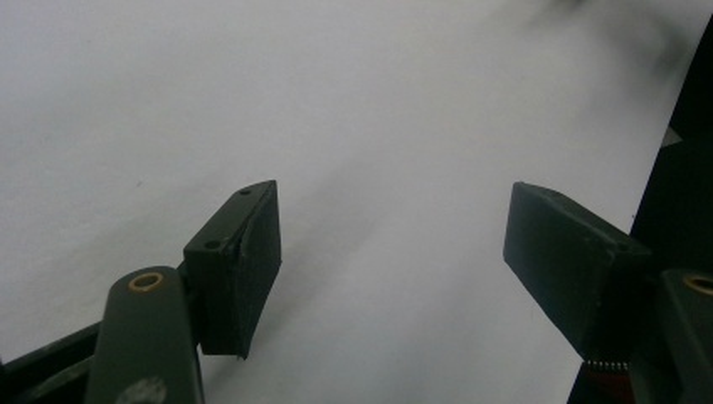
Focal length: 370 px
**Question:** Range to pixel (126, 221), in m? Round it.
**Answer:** 0.13

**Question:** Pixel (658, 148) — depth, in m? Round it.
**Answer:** 0.25

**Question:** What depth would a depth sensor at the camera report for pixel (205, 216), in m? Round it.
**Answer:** 0.14

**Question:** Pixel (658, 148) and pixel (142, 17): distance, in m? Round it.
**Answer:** 0.32

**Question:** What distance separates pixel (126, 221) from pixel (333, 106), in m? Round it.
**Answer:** 0.10

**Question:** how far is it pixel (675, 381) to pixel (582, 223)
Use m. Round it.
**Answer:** 0.03

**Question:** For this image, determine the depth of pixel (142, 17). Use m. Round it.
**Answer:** 0.16

